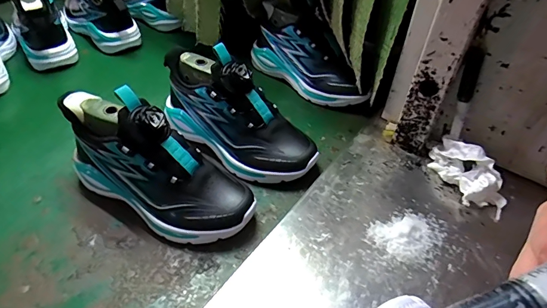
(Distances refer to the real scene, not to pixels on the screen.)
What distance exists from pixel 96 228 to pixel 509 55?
1.616 ft

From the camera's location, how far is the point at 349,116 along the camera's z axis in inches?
23.44

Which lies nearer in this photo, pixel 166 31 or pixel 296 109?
pixel 296 109

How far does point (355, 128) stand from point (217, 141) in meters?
0.212

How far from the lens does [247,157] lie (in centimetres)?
48.4

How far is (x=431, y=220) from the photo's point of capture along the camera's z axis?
1.392 ft

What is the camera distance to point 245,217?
41.4cm

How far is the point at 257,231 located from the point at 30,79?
19.21 inches

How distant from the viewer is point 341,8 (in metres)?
0.515

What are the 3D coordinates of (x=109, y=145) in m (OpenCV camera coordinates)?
(-0.172, -0.009, 0.405)

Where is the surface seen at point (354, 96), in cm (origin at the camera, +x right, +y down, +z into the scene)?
(12.2, -8.7, 58.3)

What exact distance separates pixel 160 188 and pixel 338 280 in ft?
0.666

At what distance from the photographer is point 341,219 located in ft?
1.375

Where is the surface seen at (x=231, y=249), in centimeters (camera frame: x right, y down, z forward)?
(-4.6, 10.4, 42.1)

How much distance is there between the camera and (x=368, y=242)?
0.401 m

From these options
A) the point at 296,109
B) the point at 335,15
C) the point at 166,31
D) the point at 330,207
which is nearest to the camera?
the point at 330,207

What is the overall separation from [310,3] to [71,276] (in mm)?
483

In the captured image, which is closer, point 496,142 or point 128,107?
point 128,107

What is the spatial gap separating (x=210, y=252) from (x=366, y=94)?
324mm

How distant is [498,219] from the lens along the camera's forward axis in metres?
0.430

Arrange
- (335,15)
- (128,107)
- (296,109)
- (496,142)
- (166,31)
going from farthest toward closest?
(166,31), (296,109), (335,15), (496,142), (128,107)

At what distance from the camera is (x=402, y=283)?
36.8 cm
